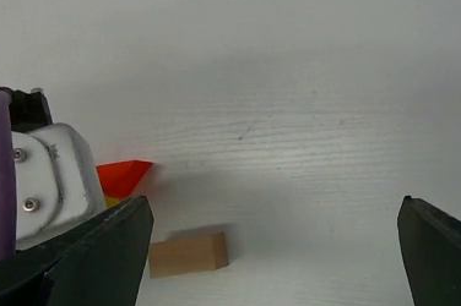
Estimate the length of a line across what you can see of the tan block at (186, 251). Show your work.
True span ≈ 2.3 cm
Edges: (185, 238), (189, 272)
Apparent span = sqrt((189 - 185)^2 + (272 - 238)^2) = 34 px
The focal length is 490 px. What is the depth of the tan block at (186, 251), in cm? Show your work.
Distance = focal length * true span / apparent span = 490 * 2.3 / 34 = 33.1 cm
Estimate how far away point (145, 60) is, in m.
0.39
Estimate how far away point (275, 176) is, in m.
0.34
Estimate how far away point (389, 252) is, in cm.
31.7
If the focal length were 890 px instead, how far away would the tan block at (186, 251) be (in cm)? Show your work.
Distance = focal length * true span / apparent span = 890 * 2.3 / 34 = 60.2 cm
